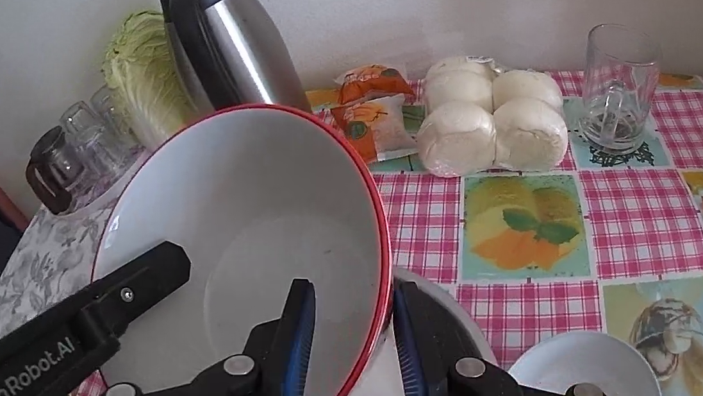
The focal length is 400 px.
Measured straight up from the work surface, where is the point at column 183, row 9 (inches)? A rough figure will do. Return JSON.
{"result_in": 9}
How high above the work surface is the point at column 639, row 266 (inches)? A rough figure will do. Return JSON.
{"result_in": 0}
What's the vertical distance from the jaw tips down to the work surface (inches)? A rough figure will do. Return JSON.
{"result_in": 7}
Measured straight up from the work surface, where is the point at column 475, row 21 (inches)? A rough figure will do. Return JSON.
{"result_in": 2}
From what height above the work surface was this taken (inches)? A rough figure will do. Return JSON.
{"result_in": 12}
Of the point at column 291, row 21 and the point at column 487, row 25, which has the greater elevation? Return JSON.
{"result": "point at column 291, row 21"}
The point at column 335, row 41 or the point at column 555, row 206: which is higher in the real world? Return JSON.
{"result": "point at column 335, row 41"}
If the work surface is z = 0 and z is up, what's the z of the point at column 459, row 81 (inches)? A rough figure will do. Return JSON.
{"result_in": 3}
